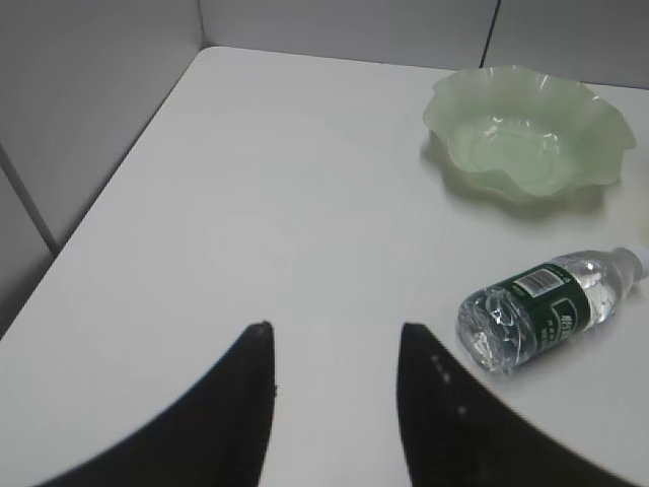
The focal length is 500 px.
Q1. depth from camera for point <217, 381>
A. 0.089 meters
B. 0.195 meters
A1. A

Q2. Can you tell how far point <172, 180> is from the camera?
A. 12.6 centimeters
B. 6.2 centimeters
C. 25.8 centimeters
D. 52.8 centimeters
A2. D

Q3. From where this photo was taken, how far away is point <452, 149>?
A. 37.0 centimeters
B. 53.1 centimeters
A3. B

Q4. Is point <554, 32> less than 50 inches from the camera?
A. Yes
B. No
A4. A

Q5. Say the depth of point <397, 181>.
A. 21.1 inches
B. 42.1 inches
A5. A

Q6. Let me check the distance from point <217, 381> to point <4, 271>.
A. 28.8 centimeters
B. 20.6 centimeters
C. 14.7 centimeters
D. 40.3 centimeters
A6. D

